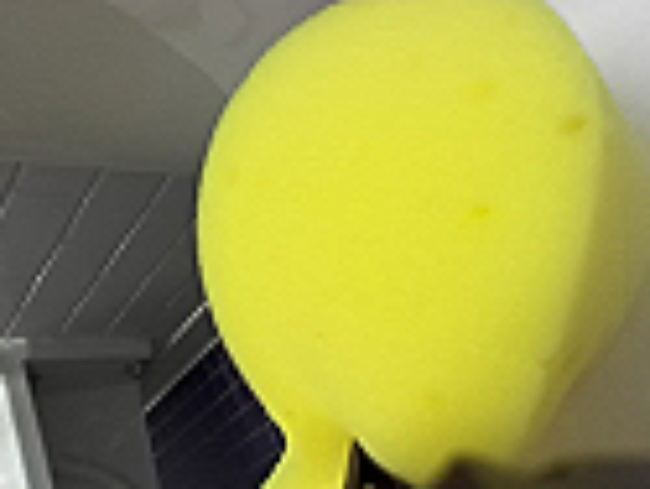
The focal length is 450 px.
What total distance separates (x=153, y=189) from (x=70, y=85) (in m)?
0.36

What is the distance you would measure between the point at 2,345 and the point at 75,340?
4.31 inches

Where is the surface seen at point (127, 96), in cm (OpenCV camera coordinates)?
(-12.0, -9.0, 27.4)

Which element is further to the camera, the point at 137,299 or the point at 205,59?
the point at 137,299

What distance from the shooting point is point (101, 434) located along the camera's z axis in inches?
33.47

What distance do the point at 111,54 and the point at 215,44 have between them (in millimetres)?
58

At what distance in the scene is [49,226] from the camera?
571mm

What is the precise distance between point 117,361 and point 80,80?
71.7cm

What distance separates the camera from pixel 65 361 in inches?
29.99

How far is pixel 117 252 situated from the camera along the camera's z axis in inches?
26.28

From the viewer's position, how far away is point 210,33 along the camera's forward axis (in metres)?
0.26

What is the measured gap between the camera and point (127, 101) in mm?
276

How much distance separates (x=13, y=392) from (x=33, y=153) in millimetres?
549

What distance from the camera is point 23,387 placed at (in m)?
0.68

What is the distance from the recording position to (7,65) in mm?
236

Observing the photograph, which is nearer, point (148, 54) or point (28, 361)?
point (148, 54)

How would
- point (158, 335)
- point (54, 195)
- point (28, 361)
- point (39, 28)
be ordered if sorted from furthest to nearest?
1. point (158, 335)
2. point (28, 361)
3. point (54, 195)
4. point (39, 28)

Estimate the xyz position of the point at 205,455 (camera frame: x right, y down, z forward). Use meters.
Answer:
(-0.270, 0.477, 1.017)

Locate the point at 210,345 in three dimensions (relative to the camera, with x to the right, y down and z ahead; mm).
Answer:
(-264, 235, 1045)

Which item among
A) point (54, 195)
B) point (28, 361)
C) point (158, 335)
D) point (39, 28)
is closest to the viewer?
point (39, 28)

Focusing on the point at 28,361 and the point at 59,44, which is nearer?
the point at 59,44

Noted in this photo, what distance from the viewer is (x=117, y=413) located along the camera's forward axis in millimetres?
891

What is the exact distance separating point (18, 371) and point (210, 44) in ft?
2.18
